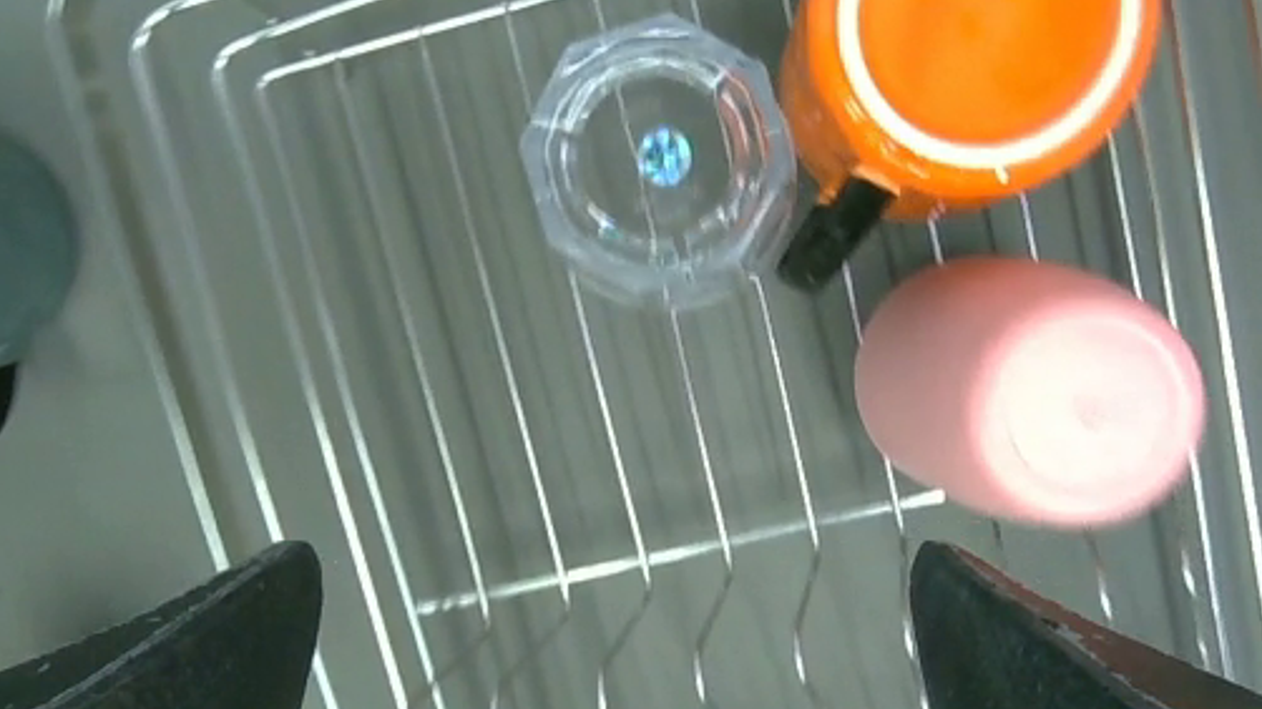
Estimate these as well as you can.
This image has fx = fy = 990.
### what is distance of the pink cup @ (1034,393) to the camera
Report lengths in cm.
22.1 cm from the camera.

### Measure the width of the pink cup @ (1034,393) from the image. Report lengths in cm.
About 6.2 cm, judging by the image.

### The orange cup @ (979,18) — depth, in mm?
Somewhere near 232 mm.

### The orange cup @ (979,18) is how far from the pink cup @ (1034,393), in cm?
Looks like 9.0 cm.

